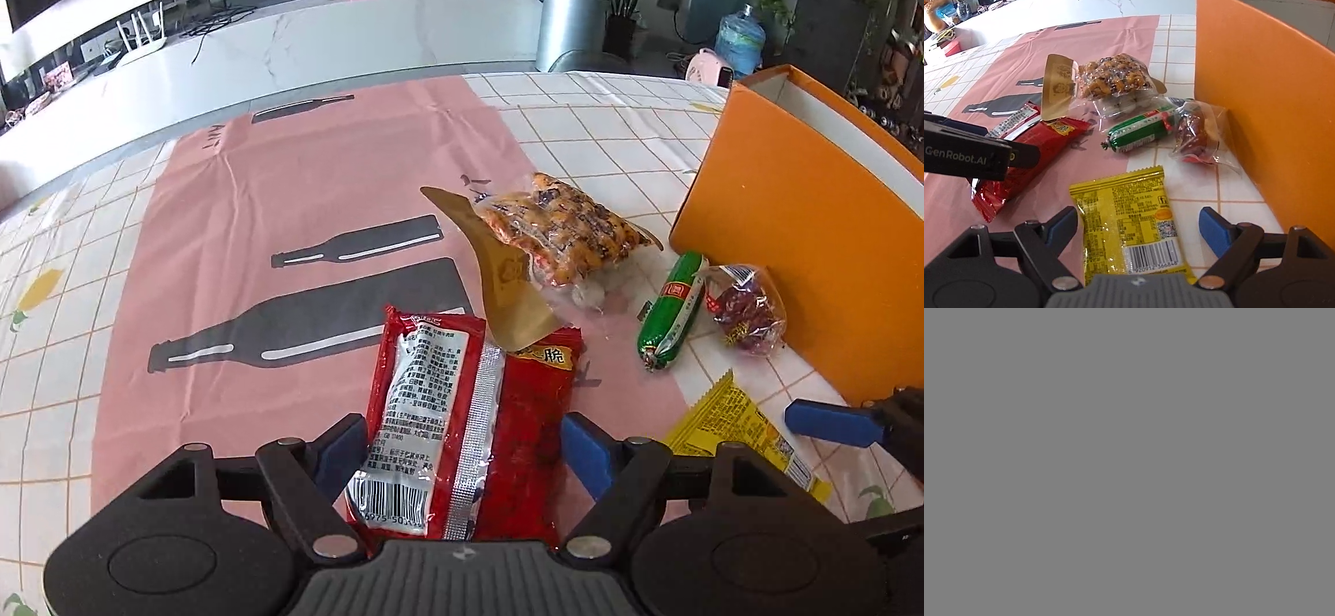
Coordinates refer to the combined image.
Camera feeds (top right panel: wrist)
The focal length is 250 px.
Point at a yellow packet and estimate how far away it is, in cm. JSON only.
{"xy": [1128, 221], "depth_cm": 15.2}
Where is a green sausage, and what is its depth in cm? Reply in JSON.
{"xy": [1139, 133], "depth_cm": 19.3}
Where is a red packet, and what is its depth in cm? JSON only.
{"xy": [1047, 145], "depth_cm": 19.5}
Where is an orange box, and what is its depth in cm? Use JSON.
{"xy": [1292, 114], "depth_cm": 11.4}
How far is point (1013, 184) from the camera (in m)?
0.172
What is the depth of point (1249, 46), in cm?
13.0
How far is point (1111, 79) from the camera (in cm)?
21.7
